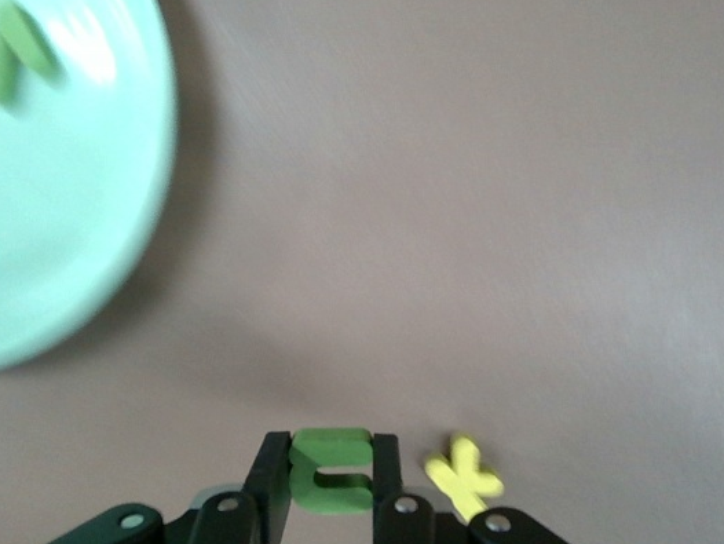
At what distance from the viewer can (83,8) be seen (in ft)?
0.664

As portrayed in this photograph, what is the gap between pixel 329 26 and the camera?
0.660ft

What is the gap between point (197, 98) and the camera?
20.7cm

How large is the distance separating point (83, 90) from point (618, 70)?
7.94 inches

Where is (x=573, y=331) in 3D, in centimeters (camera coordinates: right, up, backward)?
(8.1, -2.3, -20.4)

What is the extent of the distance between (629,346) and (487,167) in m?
0.088

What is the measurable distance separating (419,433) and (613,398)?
0.077 m

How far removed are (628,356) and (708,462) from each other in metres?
0.053

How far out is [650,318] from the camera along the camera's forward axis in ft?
0.661

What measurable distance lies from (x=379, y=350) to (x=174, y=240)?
92mm

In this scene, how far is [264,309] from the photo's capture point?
0.696 ft

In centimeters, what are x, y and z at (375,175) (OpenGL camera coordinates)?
(0.5, 3.7, -20.5)

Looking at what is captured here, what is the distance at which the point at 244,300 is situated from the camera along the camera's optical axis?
0.697 ft

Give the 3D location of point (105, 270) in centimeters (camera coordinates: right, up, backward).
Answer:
(-9.2, 0.0, -19.0)

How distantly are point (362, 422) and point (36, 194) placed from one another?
0.520 ft

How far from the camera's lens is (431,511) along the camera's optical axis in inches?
4.56

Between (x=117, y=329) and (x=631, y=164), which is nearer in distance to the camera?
(x=631, y=164)

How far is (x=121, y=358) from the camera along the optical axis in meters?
0.218

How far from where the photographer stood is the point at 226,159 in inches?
8.19
